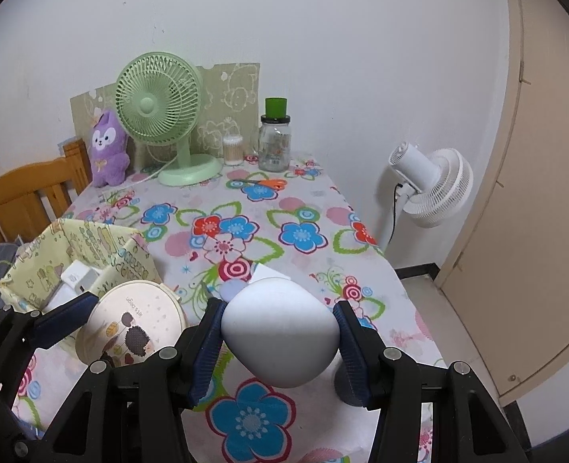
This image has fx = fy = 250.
Which of the spot at column 417, row 170 and the spot at column 350, row 416 is at the front, depth-wise? Answer in a sentence. -> The spot at column 350, row 416 is closer to the camera.
I need to know if the spot at column 337, row 103 is closer than 100 cm to the camera. -> Yes
Estimate the camera's range to the spot at column 143, row 182. No need to be exact. Tell me briefly. -> Its depth is about 57 cm.
What's the front-to-back distance from the spot at column 380, row 280 to the spot at column 311, row 168, relative to the camera? No need to be exact. Tell me briefly. -> About 31 cm further away.
Camera-to-spot at column 171, row 89 range? No need to be exact. Tell me briefly. -> About 38 cm from the camera.
What's the length of the vector from the spot at column 337, row 103 to the spot at column 350, row 416? No need to be exact. Tell me briefly. -> Somewhere around 75 cm.
